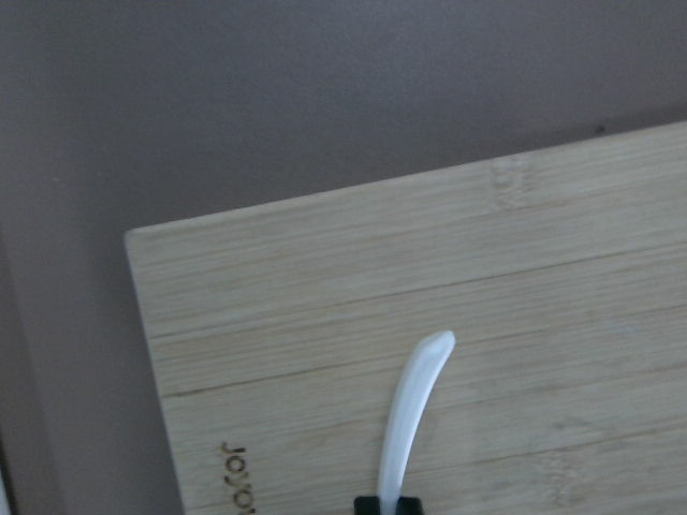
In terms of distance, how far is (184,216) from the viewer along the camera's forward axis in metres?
0.198

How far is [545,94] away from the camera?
0.192 m

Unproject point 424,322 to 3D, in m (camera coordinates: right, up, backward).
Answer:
(0.030, -0.025, -0.186)

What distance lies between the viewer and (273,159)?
19.7 cm

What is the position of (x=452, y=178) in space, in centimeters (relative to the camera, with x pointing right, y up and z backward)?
(4.0, 2.9, -18.3)

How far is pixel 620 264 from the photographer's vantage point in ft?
0.600

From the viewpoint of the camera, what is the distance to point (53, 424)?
0.659 feet

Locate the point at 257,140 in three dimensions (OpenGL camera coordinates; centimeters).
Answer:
(-3.5, 4.6, -19.7)

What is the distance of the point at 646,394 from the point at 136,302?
0.199 m

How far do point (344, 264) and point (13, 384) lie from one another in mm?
143

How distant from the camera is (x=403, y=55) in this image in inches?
7.61

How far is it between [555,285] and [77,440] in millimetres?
198

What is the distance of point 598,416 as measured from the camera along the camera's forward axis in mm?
186

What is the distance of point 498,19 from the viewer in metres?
0.191

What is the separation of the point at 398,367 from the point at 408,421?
0.77 inches

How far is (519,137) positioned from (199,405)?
0.161 meters

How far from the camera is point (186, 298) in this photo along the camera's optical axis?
0.188 meters

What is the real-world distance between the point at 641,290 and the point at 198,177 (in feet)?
0.571
